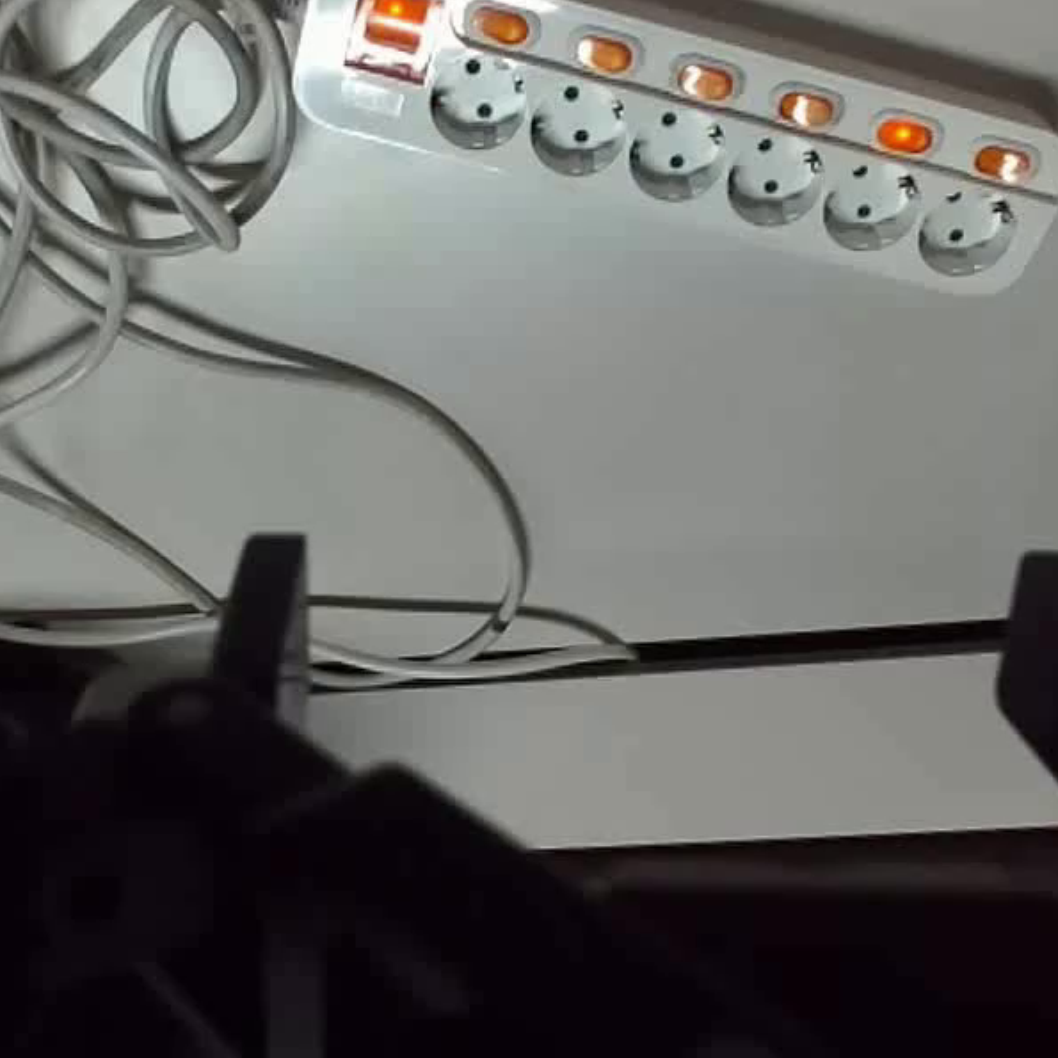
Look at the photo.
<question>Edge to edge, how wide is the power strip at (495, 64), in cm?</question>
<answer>7.9 cm</answer>
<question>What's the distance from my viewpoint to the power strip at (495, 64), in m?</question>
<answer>The power strip at (495, 64) sits about 0.526 m away.</answer>
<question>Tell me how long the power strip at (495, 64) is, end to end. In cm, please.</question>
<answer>Around 31.6 cm, longest side.</answer>
